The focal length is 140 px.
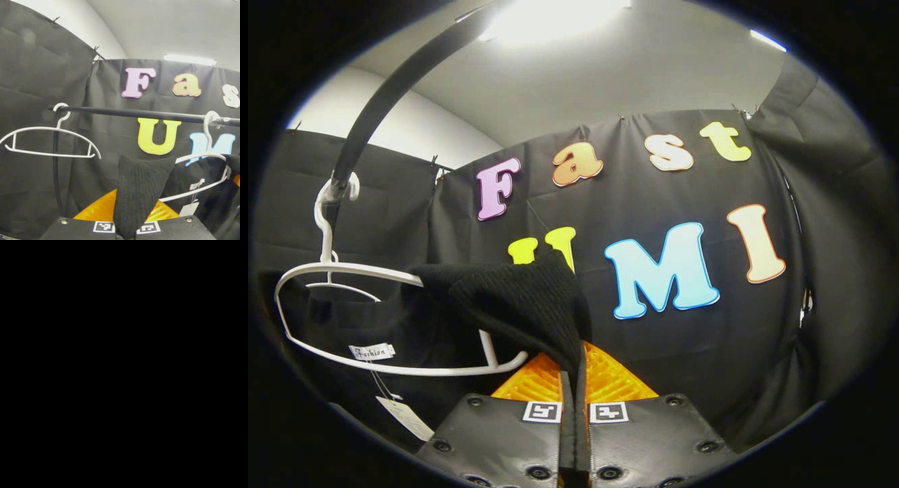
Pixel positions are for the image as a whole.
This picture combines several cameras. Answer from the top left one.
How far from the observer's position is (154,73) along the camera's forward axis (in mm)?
1152

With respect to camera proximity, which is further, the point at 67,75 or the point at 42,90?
the point at 67,75

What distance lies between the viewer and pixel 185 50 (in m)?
2.343

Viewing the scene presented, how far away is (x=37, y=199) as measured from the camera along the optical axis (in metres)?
0.700

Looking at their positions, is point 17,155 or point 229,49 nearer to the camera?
point 17,155

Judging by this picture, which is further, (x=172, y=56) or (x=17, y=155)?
(x=172, y=56)

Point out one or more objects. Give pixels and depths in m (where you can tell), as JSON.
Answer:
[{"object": "vertical black stand pole", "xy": [55, 177]}, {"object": "black knitted garment", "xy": [138, 185]}, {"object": "white hanger", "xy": [209, 134]}, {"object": "black rail", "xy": [151, 113], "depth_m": 0.293}]

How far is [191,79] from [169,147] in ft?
2.270

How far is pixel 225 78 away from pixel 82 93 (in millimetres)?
1346

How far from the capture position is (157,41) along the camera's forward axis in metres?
2.339

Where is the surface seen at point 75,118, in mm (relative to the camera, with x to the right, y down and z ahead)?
(-386, -12, 1138)

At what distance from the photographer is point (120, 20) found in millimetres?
1916

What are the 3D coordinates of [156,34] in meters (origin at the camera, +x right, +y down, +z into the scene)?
(0.705, -1.941, 2.117)

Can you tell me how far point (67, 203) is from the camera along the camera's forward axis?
958mm

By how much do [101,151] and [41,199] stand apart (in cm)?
68.4

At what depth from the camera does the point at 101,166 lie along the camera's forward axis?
101.7 centimetres

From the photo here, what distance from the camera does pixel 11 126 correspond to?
62.0 cm

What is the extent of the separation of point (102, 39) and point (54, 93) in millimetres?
1645
